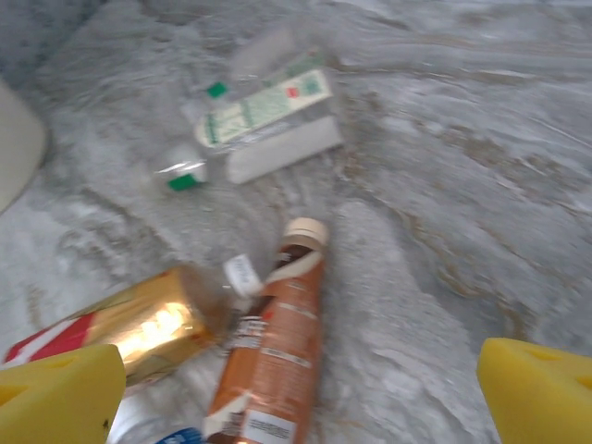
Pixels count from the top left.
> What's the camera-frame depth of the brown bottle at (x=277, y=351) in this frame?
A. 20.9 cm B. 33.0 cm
A. 20.9 cm
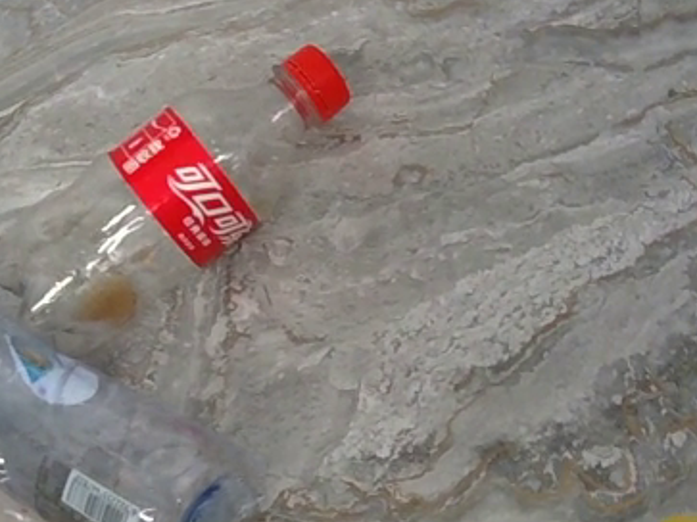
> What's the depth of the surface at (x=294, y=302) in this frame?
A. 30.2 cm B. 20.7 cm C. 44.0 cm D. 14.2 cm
A. 30.2 cm
